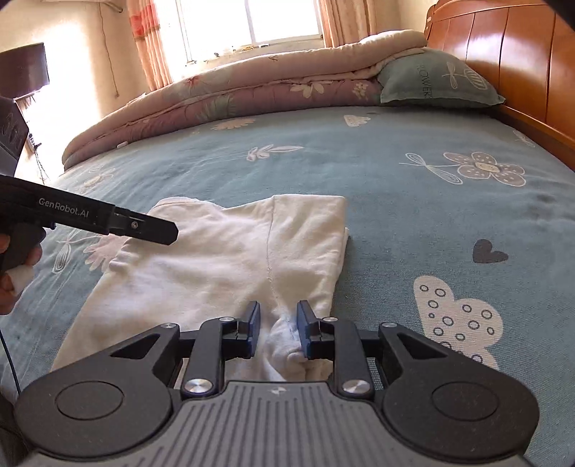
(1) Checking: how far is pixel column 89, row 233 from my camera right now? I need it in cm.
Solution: ~36.4 centimeters.
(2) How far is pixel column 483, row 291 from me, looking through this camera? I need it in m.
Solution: ~0.168 meters.
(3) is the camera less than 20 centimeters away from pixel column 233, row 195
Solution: No.
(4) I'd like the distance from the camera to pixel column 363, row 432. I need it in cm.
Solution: ~4.2 centimeters.
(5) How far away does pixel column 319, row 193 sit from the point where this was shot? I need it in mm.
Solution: ~329 millimeters.
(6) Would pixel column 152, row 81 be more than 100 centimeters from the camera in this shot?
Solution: Yes.
